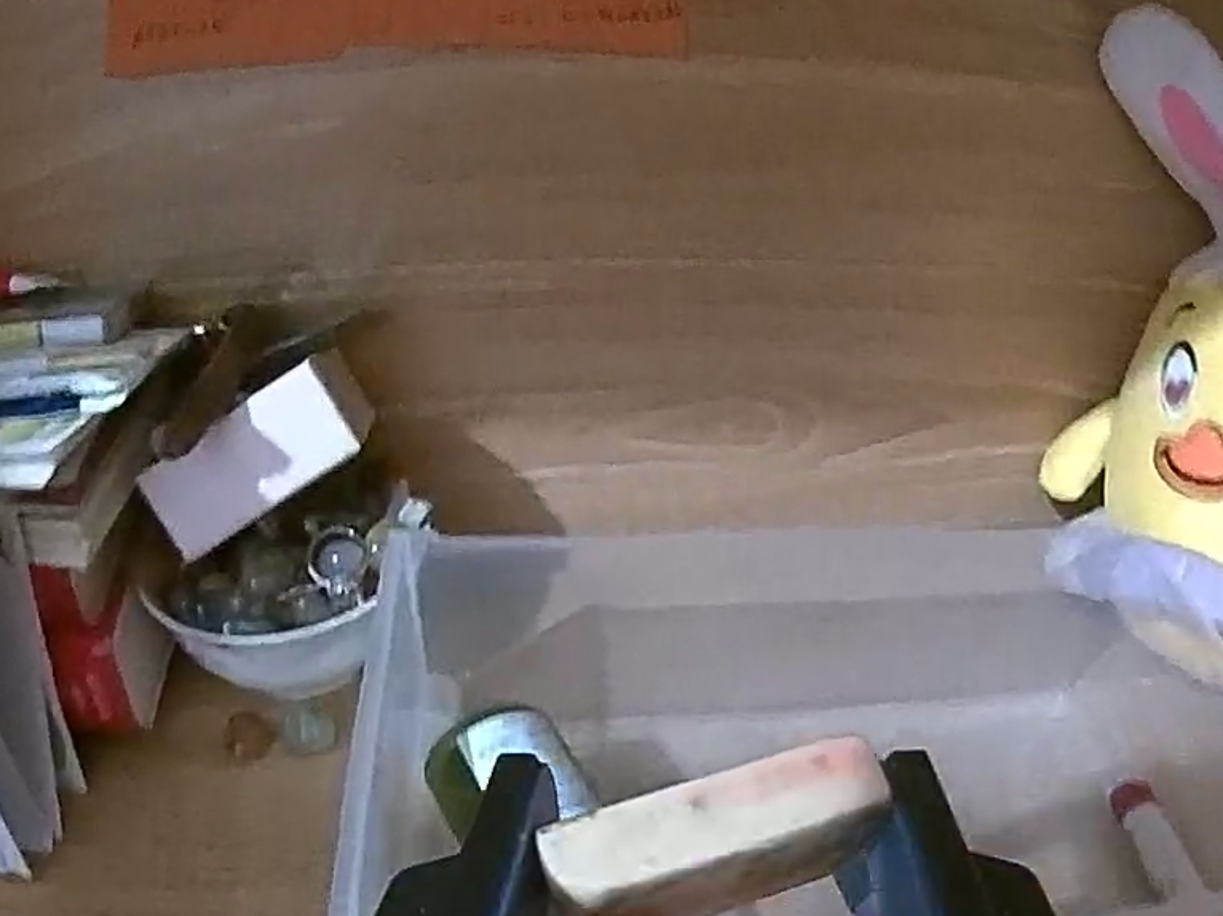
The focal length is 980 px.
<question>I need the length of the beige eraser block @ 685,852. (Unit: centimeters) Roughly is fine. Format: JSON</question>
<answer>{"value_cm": 4}</answer>
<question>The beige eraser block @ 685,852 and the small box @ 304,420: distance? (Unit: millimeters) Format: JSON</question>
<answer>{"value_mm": 235}</answer>
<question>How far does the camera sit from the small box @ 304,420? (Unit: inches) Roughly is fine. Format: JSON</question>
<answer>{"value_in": 11}</answer>
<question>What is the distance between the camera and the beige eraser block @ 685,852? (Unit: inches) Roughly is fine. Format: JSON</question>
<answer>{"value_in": 4}</answer>
